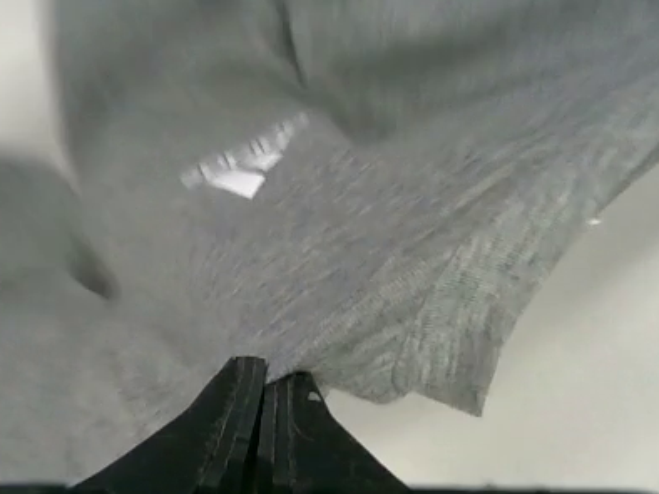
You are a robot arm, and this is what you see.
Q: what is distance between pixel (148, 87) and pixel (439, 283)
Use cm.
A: 22.9
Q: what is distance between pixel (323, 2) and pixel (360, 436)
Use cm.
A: 24.1
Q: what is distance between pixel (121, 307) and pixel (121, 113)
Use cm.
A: 11.2
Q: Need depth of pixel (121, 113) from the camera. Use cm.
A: 37.7
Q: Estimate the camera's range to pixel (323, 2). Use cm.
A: 37.0
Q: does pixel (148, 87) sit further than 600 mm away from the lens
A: No.
